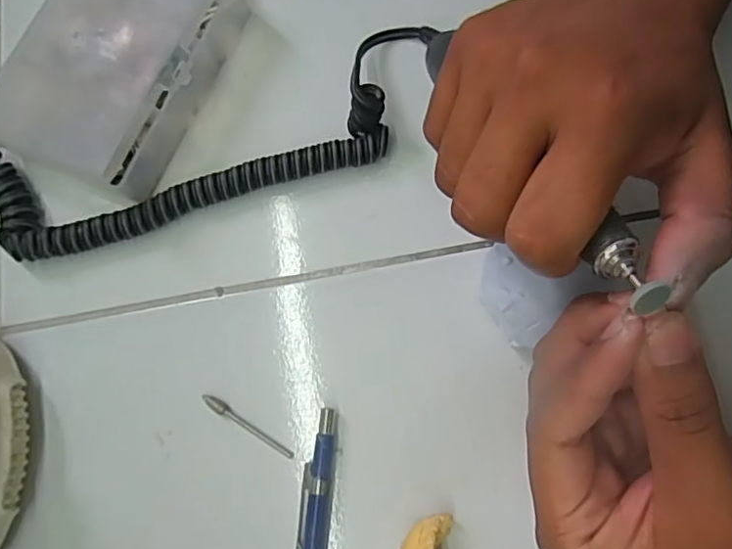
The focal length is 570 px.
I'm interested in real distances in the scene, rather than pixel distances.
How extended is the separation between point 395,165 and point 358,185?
20 mm

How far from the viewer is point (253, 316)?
266 mm

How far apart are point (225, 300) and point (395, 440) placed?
9.7cm

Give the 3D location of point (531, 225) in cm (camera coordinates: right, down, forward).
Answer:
(4.7, -1.4, 15.7)

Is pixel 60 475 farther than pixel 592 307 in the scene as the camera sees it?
Yes

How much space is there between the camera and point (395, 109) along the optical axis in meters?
0.280

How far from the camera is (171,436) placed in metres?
0.258

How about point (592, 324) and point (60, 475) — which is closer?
point (592, 324)

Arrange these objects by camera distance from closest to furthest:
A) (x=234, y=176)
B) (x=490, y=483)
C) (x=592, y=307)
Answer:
(x=592, y=307) → (x=490, y=483) → (x=234, y=176)

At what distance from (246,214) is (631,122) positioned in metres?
0.179

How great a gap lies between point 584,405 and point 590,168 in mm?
68

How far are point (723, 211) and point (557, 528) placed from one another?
10.7 centimetres

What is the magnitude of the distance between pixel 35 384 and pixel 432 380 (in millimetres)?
171

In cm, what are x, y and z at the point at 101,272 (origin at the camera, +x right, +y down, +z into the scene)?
(-11.8, -0.2, 27.5)

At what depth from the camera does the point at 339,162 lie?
267mm

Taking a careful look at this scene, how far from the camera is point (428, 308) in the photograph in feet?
0.851

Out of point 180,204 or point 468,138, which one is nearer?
point 468,138

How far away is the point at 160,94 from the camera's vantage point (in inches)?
9.97

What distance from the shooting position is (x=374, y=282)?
10.38 inches

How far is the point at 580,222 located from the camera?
0.155 m

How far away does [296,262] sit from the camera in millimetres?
269

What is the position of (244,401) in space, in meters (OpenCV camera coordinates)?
(-0.051, 0.054, 0.258)

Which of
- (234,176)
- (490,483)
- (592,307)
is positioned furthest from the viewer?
(234,176)
